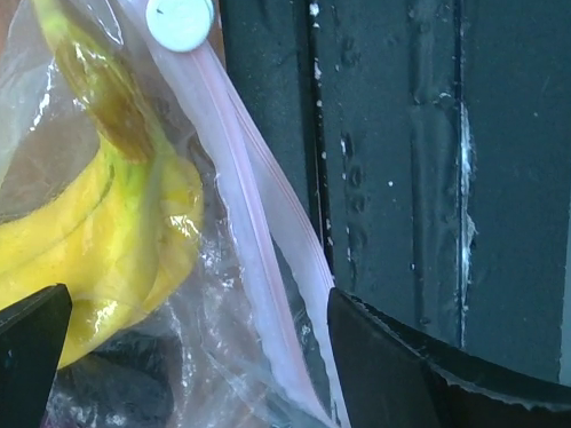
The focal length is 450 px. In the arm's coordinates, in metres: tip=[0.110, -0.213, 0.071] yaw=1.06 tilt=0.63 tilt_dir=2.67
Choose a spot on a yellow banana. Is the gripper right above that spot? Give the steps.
Yellow banana: pixel (94, 242)
Spot straight below the gripper: (204, 252)
Offset right in the image ≈ -0.037 m
Offset up in the image ≈ 0.015 m
Image right, in the arm's axes = (cos(yaw), sin(yaw)) = (cos(1.06), sin(1.06)) = (0.489, 0.872)
Image up, in the arm's axes = (-sin(yaw), cos(yaw)) = (-0.872, 0.489)
Move = offset right · image right + offset up · image up = -0.037 · (0.489, 0.872) + 0.015 · (-0.872, 0.489) = (-0.031, -0.025) m
Goal = tip + move = (0.110, -0.213) + (-0.031, -0.025) = (0.079, -0.238) m
Distance to move = √((-0.031)² + (-0.025)²) = 0.040 m
Lined up (within 0.02 m)? 0.040 ≥ 0.02, so no
